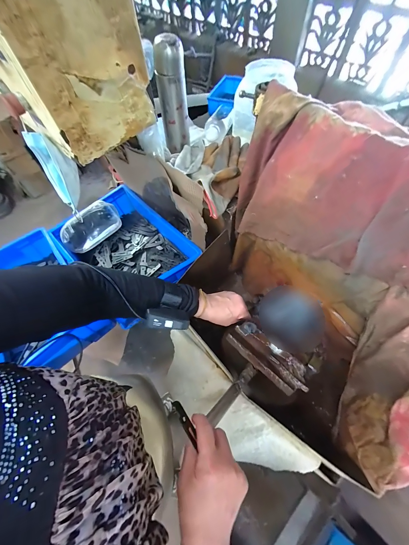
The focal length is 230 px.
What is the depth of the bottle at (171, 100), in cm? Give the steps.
Edge pixels: (167, 32), (175, 154)
Actual span ~ 29.3 cm
Apparent span = sqrt((175 - 167)**2 + (154 - 32)**2) = 122 px
Depth = focal length * actual span / apparent span = 230 * 29.3 / 122 = 55.2 cm
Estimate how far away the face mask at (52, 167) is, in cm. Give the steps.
Edge pixels: (24, 127), (82, 219)
Actual span ~ 24.3 cm
Apparent span = sqrt((82 - 24)**2 + (219 - 127)**2) = 109 px
Depth = focal length * actual span / apparent span = 230 * 24.3 / 109 = 51.3 cm
